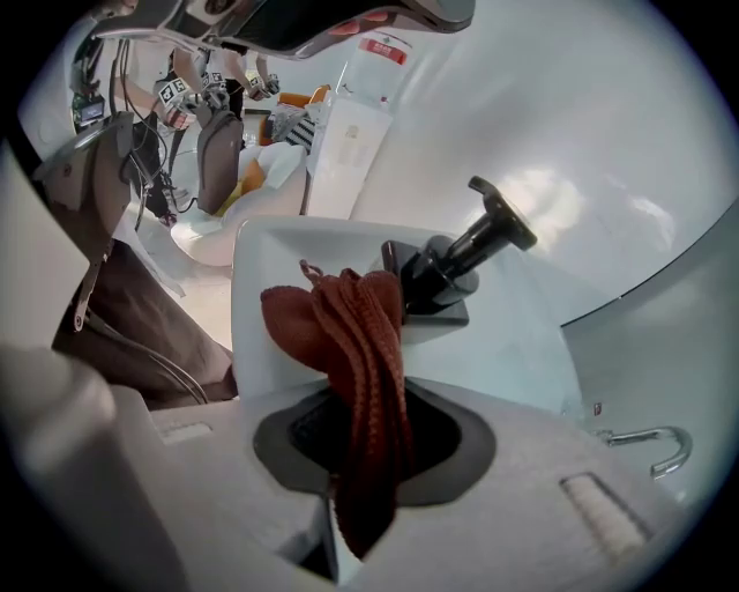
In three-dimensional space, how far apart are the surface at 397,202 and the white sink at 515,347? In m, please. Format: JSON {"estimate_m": 0.724}
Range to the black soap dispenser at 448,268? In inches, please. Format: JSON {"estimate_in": 4.4}
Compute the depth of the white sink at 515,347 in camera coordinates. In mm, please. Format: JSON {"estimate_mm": 267}
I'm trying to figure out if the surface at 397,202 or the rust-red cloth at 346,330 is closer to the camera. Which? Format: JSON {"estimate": "rust-red cloth at 346,330"}
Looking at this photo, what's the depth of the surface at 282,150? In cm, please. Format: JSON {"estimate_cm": 84.0}
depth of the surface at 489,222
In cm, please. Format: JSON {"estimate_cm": 8.9}
